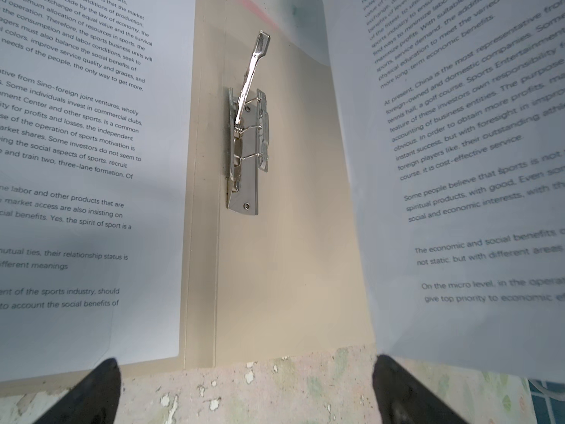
**Question:** Plotting raw top-origin pixel (x, y) centers on a standard y-up chart, which point sits nearer the chart's bottom, the open tan folder near (x=284, y=286) or the metal clip near (x=247, y=147)?
**Answer:** the metal clip

**Question:** If this picture were rotated 90 degrees clockwise, which of the open tan folder near (x=284, y=286) or the metal clip near (x=247, y=147) would be further left?
**Answer:** the open tan folder

